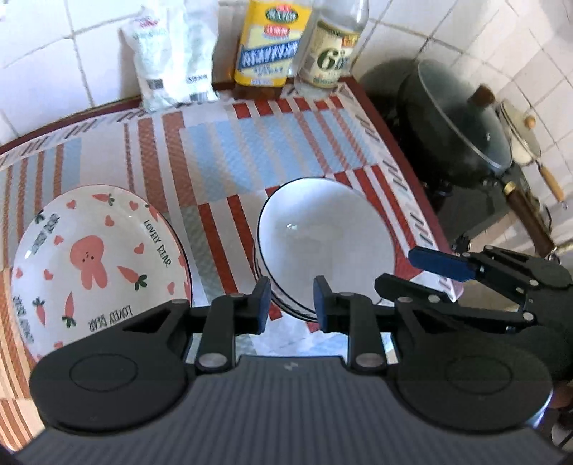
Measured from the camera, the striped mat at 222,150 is 31.7cm away.
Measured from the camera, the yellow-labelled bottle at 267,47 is 27.5cm away.
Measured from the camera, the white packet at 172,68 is 26.5cm away.
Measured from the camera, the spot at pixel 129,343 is 6.0cm away.
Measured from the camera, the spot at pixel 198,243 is 27.0cm away.
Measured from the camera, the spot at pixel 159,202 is 27.2cm away.
